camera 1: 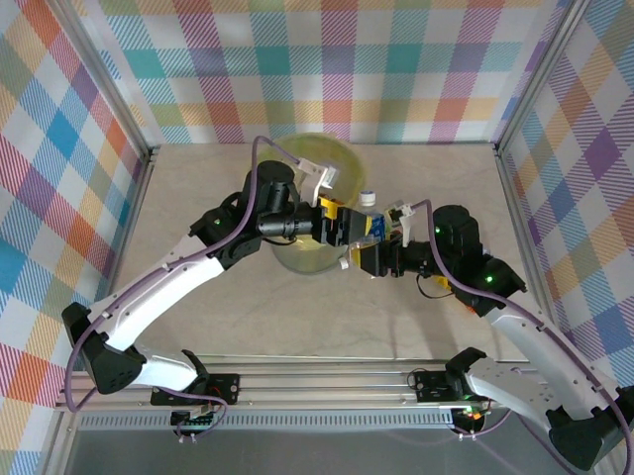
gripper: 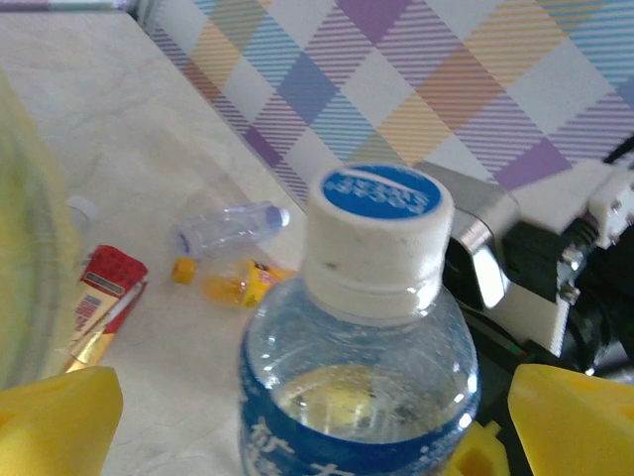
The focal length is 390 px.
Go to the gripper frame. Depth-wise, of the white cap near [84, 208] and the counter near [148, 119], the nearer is the white cap.
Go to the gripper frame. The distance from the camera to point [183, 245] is 0.468 metres.
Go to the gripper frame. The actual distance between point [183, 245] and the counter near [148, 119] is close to 0.236 metres.
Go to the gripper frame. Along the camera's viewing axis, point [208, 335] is 0.461 metres out.
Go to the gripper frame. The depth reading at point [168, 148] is 0.575 metres.
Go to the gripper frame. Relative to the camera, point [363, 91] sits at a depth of 0.622 metres.
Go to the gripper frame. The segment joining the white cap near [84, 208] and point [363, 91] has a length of 0.438 metres.
